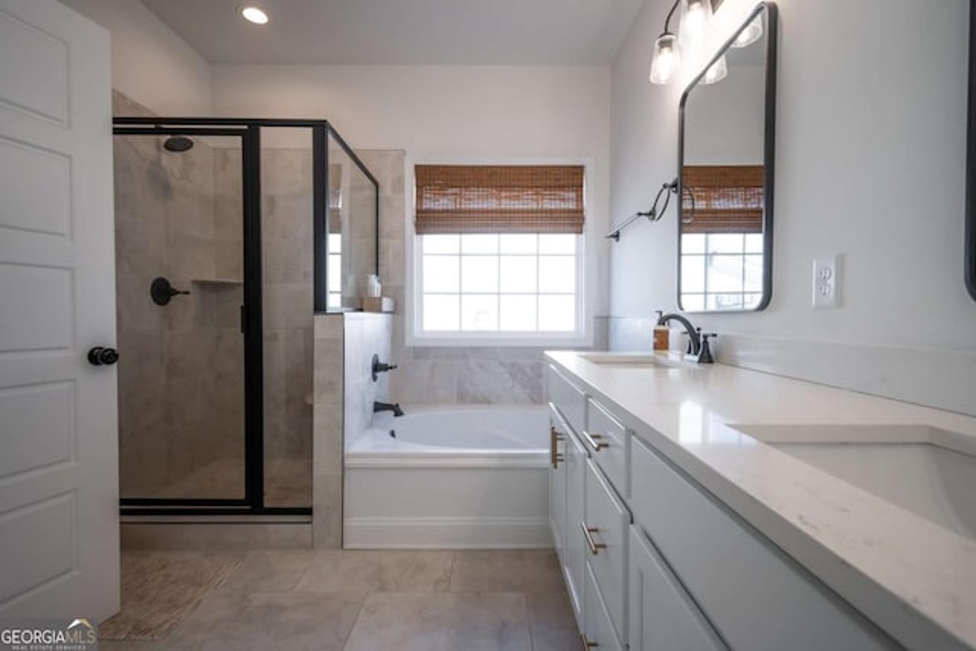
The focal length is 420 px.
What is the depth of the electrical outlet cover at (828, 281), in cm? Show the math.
Edge pixels: (826, 257), (826, 308)
True span ≈ 12.4 cm
Span in the image = 308 - 257 = 51 px
Depth = focal length * true span / span in the image = 420 * 12.4 / 51 = 102.1 cm
